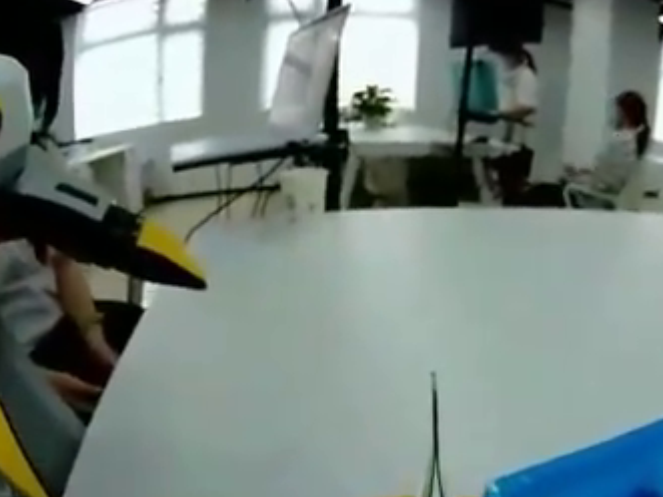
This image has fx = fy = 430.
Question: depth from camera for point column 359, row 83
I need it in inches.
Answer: 162.2

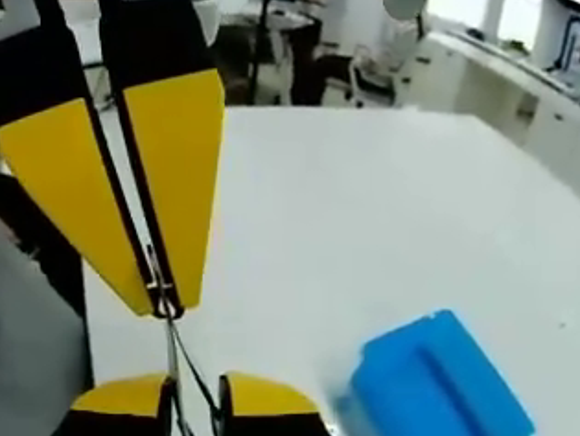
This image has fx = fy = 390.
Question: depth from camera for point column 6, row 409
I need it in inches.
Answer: 7.6

